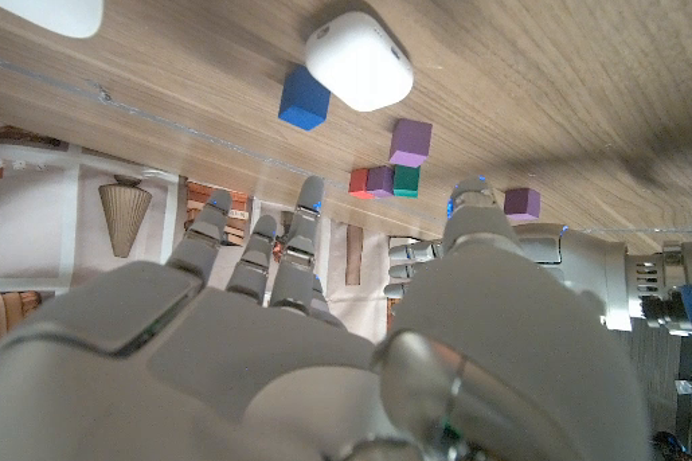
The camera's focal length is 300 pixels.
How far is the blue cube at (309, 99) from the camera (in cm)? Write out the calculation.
True span ≈ 3.1 cm
Edge pixels: (283, 93), (328, 104)
Span in the image = √((328 - 283)² + (104 - 93)²) = 46 px
Distance = focal length · true span / span in the image = 300 · 3.1 / 46 = 20.2 cm
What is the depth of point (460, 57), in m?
0.16
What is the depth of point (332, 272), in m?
0.75
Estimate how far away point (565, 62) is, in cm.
15.3
